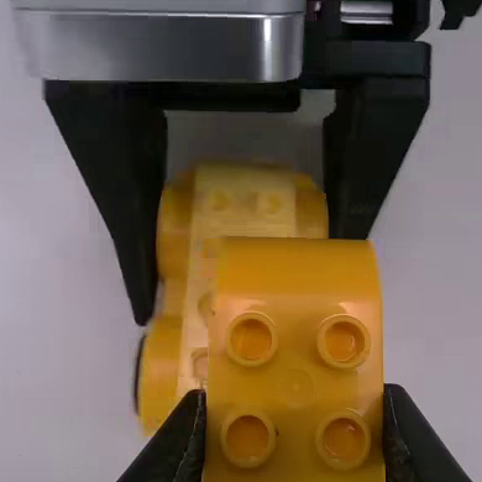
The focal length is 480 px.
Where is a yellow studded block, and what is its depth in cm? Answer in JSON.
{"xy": [293, 466], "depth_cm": 8.1}
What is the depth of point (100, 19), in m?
0.084
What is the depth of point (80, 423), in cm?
16.7
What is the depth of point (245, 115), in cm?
20.2
